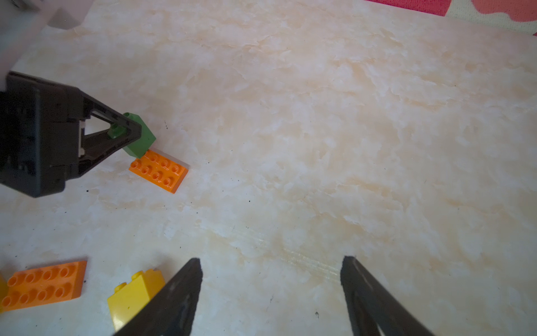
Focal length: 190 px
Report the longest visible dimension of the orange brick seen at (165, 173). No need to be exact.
6 centimeters.

